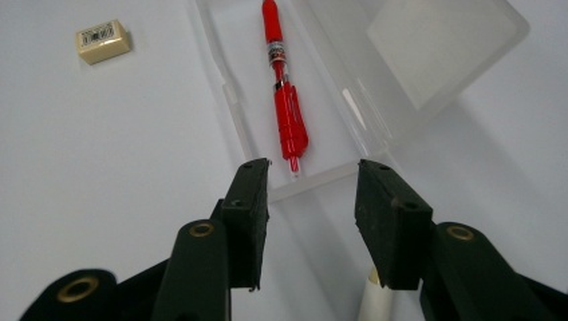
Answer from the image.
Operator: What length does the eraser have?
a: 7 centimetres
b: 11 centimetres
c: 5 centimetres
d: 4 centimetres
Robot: d
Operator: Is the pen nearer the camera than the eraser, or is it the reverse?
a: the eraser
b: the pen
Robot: b
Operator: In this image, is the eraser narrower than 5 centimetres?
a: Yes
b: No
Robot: a
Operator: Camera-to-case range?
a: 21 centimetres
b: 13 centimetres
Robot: b
